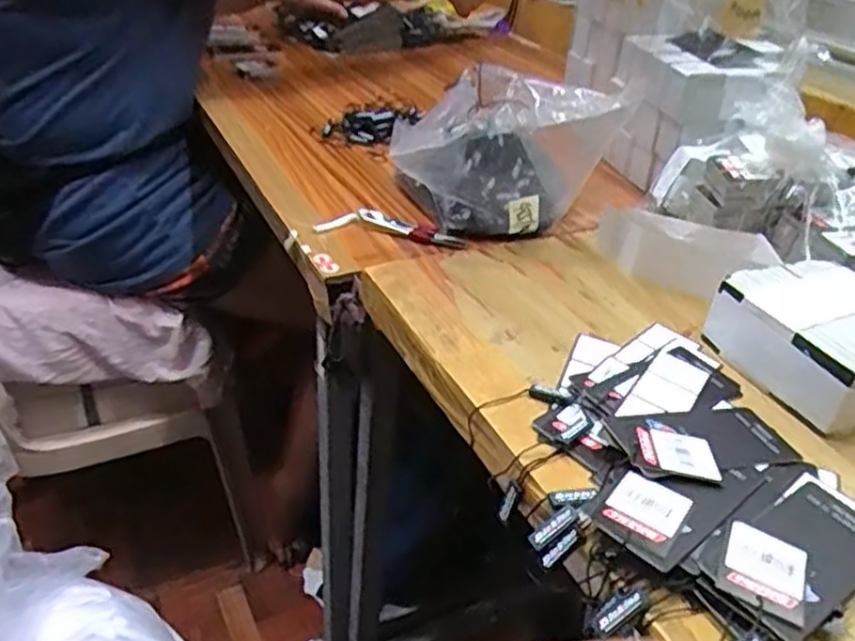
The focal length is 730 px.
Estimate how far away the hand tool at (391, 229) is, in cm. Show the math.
Opposite edges: (314, 225), (467, 242)
Actual size parallel to the image plane ≈ 13.4 cm
Size in pixels = √((467 − 314)² + (242 − 225)²) = 154 px
Depth = focal length × actual size / size in pixels = 730 × 13.4 / 154 = 63.5 cm
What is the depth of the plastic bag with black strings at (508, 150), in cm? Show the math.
Opposite edges: (390, 139), (613, 139)
Actual size parallel to the image plane ≈ 18.2 cm
Size in pixels = 613 − 390 = 223 px
Depth = focal length × actual size / size in pixels = 730 × 18.2 / 223 = 59.6 cm
